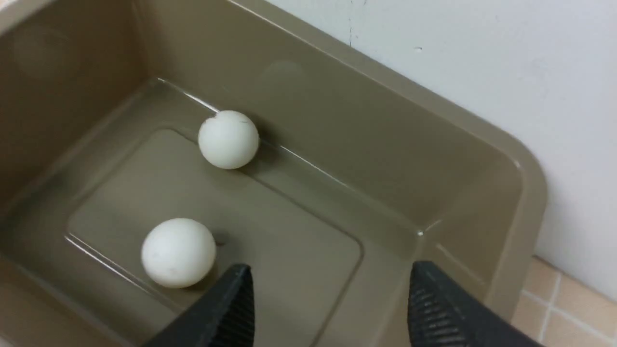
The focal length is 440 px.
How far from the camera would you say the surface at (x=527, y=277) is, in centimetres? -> approximately 31.8 cm
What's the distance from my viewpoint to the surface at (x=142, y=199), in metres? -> approximately 0.291 m
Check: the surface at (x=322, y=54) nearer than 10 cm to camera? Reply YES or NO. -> NO
